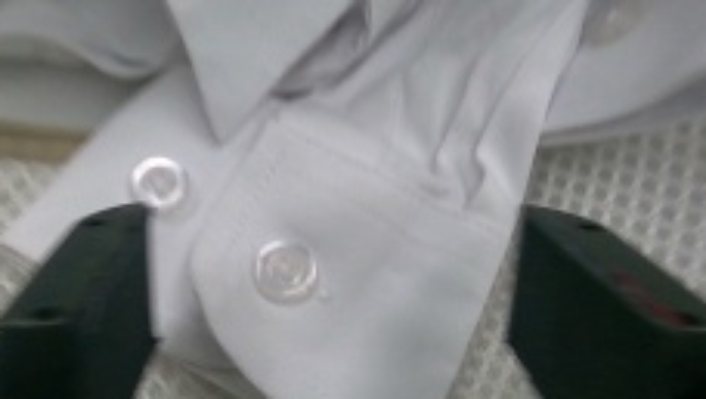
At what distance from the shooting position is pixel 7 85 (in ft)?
0.498

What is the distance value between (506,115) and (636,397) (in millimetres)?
93

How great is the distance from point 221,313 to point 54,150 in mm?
57

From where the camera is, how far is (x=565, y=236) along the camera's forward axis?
0.095 meters

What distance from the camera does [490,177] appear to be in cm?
15.0

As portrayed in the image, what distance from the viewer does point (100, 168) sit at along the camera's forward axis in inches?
5.42

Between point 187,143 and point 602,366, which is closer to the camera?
point 602,366

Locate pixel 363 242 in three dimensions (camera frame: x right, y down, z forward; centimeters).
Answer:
(0.2, 0.9, 13.7)

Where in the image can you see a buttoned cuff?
[342,301]

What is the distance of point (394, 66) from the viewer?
0.550 feet

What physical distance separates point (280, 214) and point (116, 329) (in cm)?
6.4

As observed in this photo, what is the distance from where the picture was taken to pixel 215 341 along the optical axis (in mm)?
123

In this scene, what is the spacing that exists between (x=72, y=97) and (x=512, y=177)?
10.2 centimetres

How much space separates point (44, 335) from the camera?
0.212ft

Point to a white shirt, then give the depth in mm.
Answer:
(357,85), 163 mm

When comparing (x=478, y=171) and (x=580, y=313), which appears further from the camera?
(x=478, y=171)

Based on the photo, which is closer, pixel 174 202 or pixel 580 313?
pixel 580 313

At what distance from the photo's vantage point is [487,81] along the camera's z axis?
0.549ft

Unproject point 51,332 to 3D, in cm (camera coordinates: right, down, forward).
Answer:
(-3.1, 1.4, 6.5)
